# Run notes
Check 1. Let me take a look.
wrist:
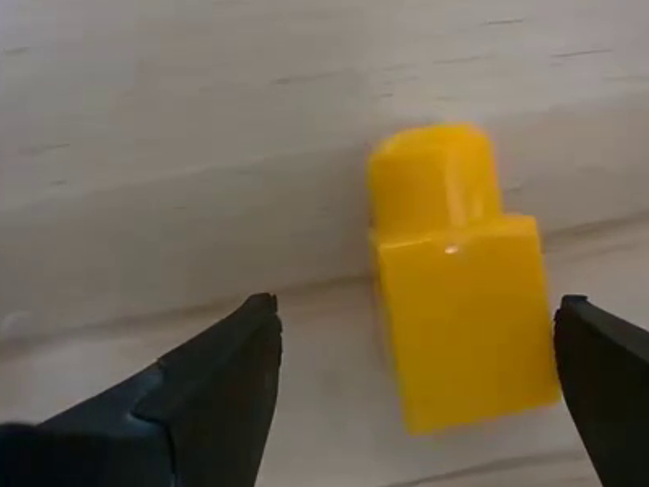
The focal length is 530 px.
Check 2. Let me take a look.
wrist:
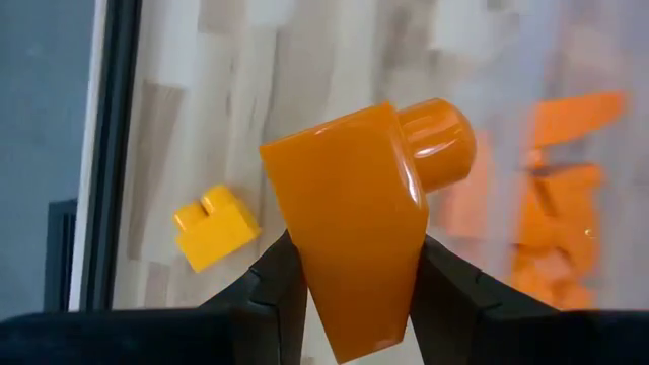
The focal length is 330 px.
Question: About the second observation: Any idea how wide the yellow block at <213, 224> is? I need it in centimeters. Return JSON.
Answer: {"estimate_cm": 6.8}

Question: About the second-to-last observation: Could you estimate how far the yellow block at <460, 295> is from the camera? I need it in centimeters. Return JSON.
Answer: {"estimate_cm": 10.0}

